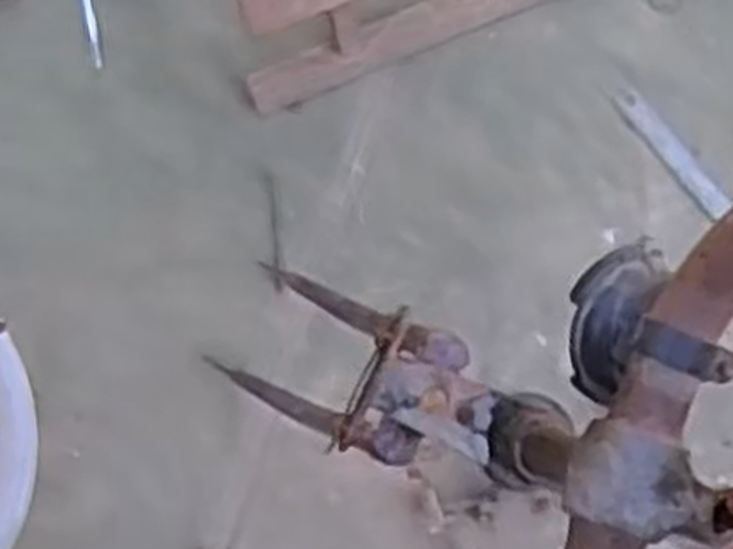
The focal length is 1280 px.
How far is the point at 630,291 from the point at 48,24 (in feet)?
2.526

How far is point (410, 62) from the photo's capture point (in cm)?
110.9

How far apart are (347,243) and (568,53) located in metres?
0.247

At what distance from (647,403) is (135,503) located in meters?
0.743

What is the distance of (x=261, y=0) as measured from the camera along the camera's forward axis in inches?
32.04

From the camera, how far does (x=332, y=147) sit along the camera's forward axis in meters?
1.082

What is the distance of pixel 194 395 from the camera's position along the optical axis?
108.7 cm

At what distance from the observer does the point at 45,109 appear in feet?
3.530

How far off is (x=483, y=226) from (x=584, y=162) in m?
0.101

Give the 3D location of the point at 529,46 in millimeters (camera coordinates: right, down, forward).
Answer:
(135, -191, 1106)

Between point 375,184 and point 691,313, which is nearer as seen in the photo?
point 691,313

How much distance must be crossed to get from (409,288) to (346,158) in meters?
0.126

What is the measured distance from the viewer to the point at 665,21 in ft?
3.740

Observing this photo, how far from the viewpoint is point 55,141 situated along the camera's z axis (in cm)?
107.8

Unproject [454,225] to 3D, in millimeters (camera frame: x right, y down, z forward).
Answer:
(75, -42, 1124)

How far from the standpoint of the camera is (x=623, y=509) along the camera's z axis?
0.401 metres

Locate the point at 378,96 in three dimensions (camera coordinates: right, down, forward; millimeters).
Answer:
(9, -149, 1084)

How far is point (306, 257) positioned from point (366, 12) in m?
0.208

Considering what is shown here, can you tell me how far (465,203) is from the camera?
1.122 meters

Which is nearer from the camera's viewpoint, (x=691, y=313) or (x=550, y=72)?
(x=691, y=313)
